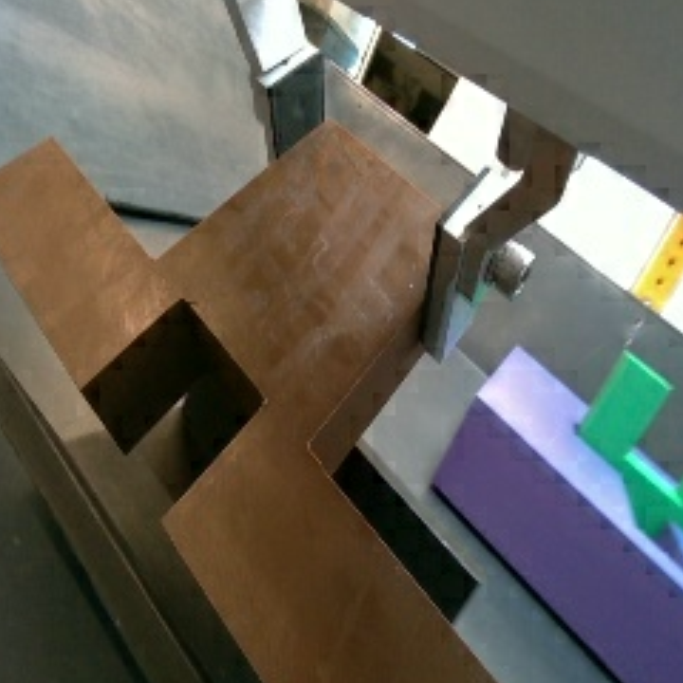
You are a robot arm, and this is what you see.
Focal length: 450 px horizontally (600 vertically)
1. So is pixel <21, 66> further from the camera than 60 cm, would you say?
No
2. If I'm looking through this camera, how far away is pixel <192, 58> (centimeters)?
~37.5 cm
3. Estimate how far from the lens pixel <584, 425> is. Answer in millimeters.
~320 mm
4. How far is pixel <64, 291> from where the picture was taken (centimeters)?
~10.9 cm
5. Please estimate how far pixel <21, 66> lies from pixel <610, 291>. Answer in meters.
~0.551 m
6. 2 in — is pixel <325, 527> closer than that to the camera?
No
